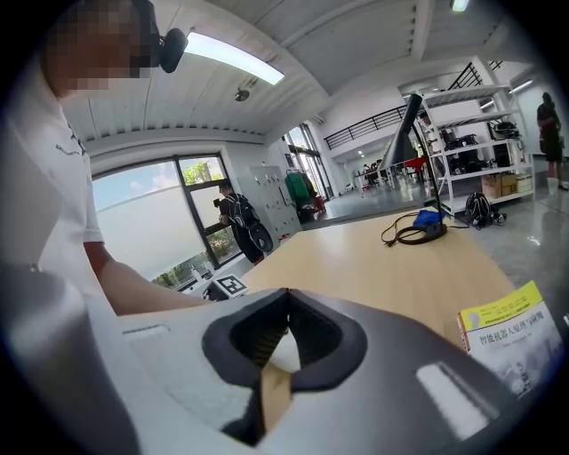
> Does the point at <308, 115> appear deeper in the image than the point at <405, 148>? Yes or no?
Yes
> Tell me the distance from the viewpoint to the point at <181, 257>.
1.66 m
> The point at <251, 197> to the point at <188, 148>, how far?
1.30 m
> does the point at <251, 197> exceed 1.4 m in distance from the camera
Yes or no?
Yes
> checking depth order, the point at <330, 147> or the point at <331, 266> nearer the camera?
The point at <331, 266>
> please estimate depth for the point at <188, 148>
1.66 m
